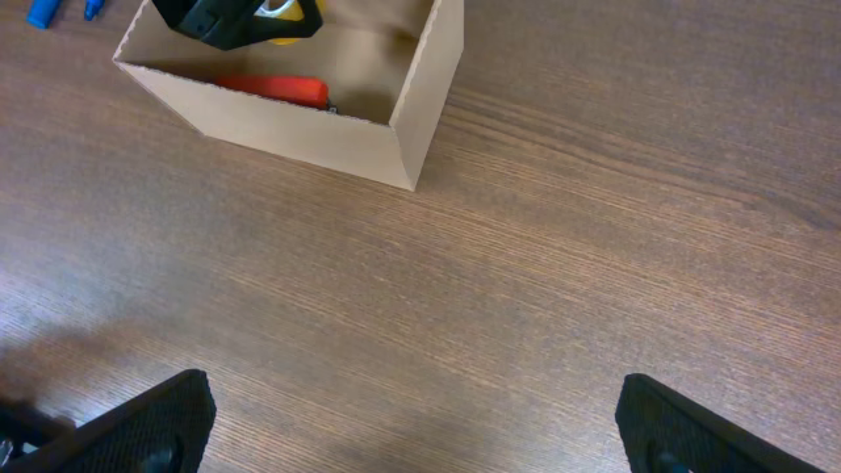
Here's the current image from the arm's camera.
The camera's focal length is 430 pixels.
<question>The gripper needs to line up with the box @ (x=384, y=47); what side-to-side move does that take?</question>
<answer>3 cm to the left</answer>
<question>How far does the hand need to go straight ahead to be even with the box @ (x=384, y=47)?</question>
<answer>33 cm</answer>
